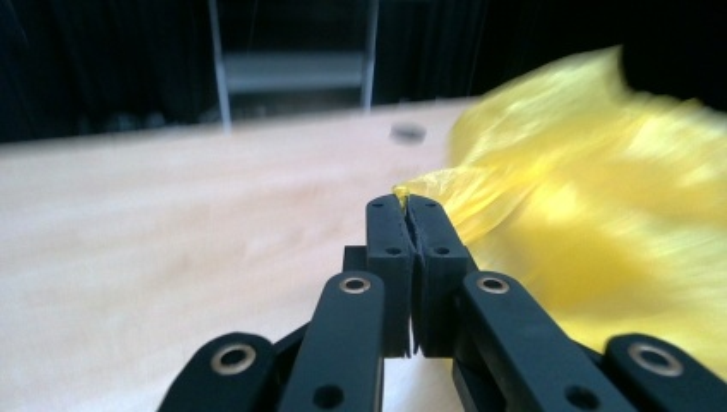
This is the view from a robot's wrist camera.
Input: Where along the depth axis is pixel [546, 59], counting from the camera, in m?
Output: about 1.38 metres
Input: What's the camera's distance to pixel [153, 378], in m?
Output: about 0.21 metres
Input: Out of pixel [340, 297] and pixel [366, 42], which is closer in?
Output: pixel [340, 297]
